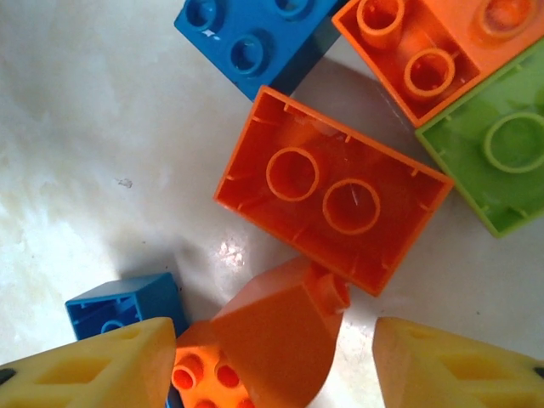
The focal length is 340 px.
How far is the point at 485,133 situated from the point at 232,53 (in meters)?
0.06

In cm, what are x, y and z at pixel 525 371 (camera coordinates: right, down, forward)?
(4.7, 3.1, 6.2)

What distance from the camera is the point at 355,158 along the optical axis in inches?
3.15

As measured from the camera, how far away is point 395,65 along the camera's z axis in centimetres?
7.7

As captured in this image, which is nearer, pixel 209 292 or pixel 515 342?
pixel 515 342

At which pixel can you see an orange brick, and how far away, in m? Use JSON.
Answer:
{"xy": [272, 345], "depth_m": 0.079}

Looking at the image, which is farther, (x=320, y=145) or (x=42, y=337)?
(x=42, y=337)

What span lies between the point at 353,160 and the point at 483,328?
6.2 cm

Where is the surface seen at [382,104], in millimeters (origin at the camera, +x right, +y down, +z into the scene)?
(30, -28, 91)

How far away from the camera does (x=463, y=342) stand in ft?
0.24

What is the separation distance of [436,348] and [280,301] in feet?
0.12

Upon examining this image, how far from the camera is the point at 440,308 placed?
0.10 m

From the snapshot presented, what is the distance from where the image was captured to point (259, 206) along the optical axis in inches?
3.39

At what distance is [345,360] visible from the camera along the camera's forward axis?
0.356 ft

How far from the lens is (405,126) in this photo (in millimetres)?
90

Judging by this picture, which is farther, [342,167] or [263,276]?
[263,276]

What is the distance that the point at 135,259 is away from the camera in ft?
0.42

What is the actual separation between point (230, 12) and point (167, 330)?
82 mm
